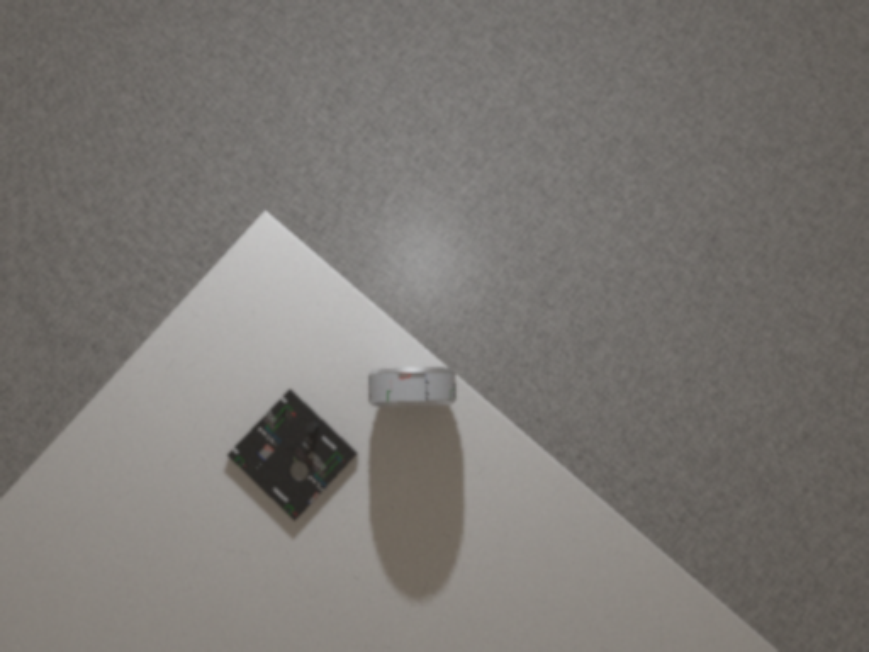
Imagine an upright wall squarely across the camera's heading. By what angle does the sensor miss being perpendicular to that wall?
approximately 6°
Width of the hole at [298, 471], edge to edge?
approximately 20 mm
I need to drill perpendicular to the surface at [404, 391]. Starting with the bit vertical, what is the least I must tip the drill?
approximately 8°
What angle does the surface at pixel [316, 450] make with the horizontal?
approximately 0°
